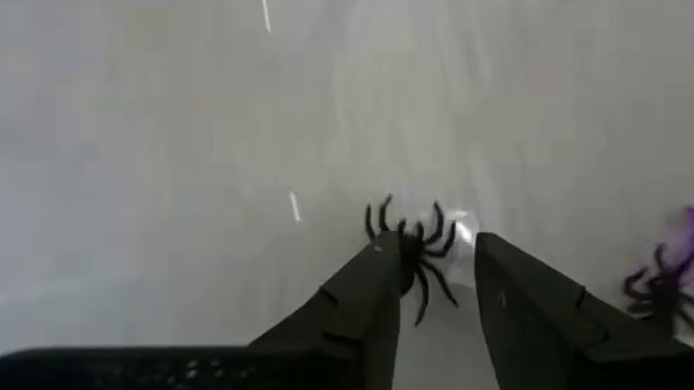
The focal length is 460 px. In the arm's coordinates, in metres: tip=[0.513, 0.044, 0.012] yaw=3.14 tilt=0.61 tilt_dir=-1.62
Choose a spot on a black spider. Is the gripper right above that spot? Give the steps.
Black spider: at (413, 249)
Spot straight below the gripper: (435, 256)
Error right in the image: about -0.006 m
Error up in the image: about 0.002 m
Image right, in the arm's axes = (cos(yaw), sin(yaw)) = (cos(3.14), sin(3.14)) = (-1.000, 0.002)
Image up, in the arm's axes = (-sin(yaw), cos(yaw)) = (-0.002, -1.000)
Move = error right * image right + error up * image up = -0.006 * (-1.000, 0.002) + 0.002 * (-0.002, -1.000) = (0.006, -0.002) m
New position = tip + move = (0.513, 0.044) + (0.006, -0.002) = (0.519, 0.042) m
Length of the move = sqrt(0.006^2 + (-0.002)^2) = 0.006 m
Lined up (within 0.02 m)? 0.006 < 0.02, so yes
